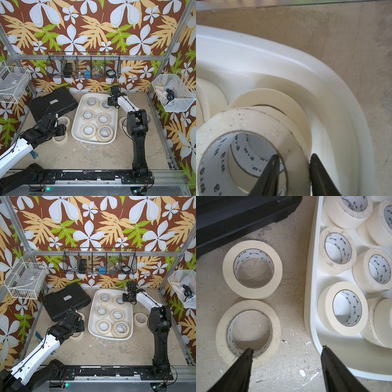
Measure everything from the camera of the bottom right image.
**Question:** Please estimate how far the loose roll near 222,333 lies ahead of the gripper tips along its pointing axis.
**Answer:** Approximately 7.7 cm.

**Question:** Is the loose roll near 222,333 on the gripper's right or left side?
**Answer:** Should be left.

